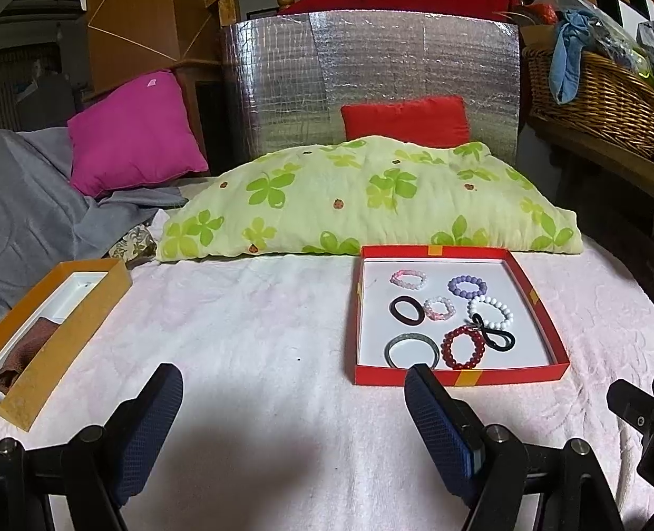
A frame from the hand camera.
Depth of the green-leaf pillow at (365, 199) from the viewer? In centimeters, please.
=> The camera sees the green-leaf pillow at (365, 199) at a depth of 57.2 centimeters.
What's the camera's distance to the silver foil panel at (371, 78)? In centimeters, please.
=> From the lens, the silver foil panel at (371, 78) is about 94.4 centimeters away.
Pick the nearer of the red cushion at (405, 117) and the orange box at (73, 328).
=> Of the red cushion at (405, 117) and the orange box at (73, 328), the lower depth value goes to the orange box.
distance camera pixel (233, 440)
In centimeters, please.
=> The estimated depth of pixel (233, 440) from the camera is 27.9 centimeters.
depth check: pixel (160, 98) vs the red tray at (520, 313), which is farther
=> Seen from the camera, of pixel (160, 98) and the red tray at (520, 313) the further one is pixel (160, 98).
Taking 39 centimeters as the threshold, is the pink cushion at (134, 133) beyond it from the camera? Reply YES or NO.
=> YES
